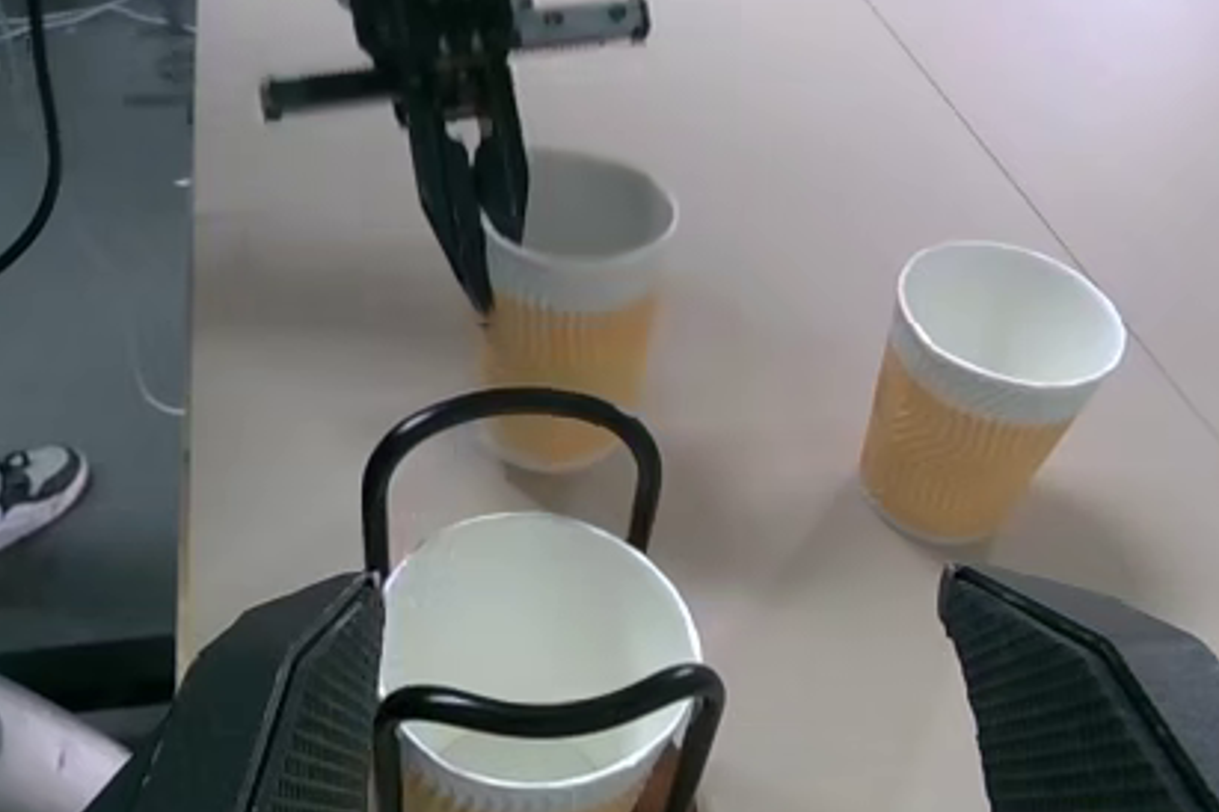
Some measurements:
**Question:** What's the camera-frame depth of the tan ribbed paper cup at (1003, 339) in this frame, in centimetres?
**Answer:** Around 40.6 centimetres

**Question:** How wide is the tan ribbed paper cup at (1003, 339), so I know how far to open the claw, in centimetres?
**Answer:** Around 6.6 centimetres

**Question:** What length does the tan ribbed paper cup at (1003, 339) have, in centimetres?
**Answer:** Around 10.0 centimetres

